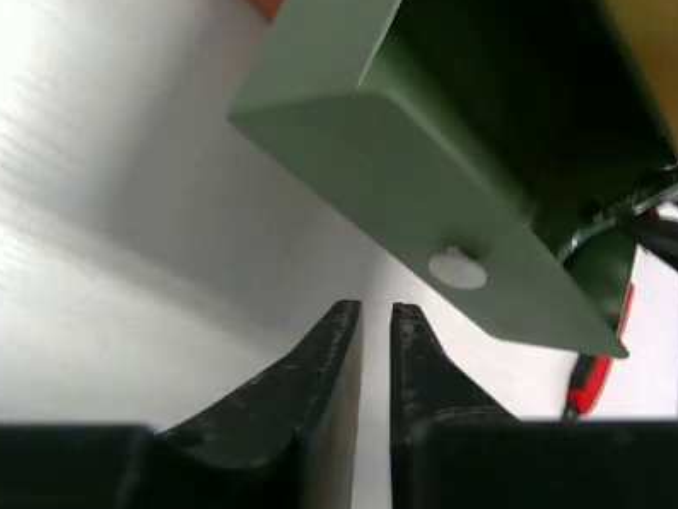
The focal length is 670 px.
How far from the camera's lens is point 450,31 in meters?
0.28

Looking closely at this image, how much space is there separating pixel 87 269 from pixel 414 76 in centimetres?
14.5

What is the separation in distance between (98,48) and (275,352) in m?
0.18

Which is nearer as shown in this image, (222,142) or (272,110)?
(272,110)

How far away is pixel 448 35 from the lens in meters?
0.28

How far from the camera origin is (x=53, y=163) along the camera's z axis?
0.801ft

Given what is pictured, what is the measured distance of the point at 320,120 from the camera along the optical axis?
184 millimetres

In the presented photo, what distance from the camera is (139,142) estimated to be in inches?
10.54

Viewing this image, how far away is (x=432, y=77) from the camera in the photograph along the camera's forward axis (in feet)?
0.91

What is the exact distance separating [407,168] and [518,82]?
0.486 ft

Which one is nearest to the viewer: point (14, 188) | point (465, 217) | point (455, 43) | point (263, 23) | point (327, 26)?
point (327, 26)

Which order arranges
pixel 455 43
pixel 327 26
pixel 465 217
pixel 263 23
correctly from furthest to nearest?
1. pixel 263 23
2. pixel 455 43
3. pixel 465 217
4. pixel 327 26

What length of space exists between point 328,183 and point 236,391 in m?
0.13

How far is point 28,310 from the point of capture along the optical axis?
0.780ft

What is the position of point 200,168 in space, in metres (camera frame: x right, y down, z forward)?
(-0.058, -0.036, 0.287)

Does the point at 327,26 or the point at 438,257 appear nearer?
the point at 327,26

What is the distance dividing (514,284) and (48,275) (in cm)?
16.5

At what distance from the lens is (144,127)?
26.9 centimetres

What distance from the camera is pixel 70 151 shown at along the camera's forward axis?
248mm

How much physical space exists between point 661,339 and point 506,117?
522 mm

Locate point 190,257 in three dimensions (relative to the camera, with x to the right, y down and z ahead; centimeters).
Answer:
(-6.1, 0.1, 28.4)

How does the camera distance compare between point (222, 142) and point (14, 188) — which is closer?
point (14, 188)

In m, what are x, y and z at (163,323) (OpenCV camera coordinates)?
(-0.069, 0.027, 0.275)
